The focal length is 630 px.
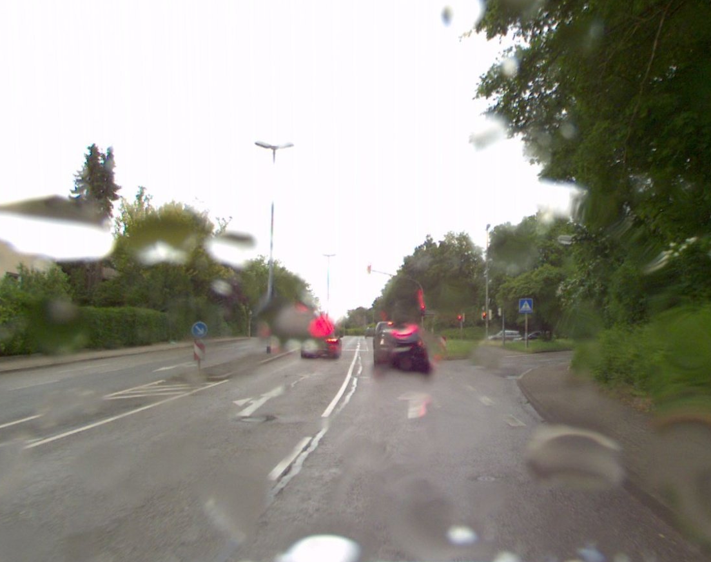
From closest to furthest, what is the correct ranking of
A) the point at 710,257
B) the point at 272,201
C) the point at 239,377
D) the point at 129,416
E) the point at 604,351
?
the point at 710,257 < the point at 129,416 < the point at 604,351 < the point at 239,377 < the point at 272,201

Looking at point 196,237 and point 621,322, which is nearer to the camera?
point 621,322

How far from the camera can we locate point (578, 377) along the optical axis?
18.1 metres

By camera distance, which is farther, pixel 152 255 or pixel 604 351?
pixel 152 255

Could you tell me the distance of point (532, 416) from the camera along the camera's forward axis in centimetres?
1103

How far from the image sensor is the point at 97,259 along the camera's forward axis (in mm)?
48755

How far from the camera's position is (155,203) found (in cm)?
4927

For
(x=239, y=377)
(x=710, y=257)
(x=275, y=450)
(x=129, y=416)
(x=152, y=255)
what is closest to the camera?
(x=275, y=450)

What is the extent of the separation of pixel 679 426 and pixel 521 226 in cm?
6556

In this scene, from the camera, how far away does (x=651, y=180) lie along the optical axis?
11680mm

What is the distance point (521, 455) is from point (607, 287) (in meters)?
12.4

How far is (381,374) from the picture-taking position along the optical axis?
66.9 ft

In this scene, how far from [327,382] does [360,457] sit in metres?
10.6

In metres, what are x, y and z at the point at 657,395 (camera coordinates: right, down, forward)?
(5.67, 2.12, 11.16)

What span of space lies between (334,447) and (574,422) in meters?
3.79

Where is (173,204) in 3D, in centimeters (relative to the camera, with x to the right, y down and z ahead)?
(-1402, -575, 5103)

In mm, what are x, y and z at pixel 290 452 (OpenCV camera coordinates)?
(-791, 2139, 7800)

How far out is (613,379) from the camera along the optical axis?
13.2m

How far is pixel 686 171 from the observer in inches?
490

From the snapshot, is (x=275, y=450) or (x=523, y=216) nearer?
(x=275, y=450)

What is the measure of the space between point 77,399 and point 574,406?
33.3 feet

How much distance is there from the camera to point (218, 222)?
53.1 metres

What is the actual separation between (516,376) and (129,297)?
3228 centimetres
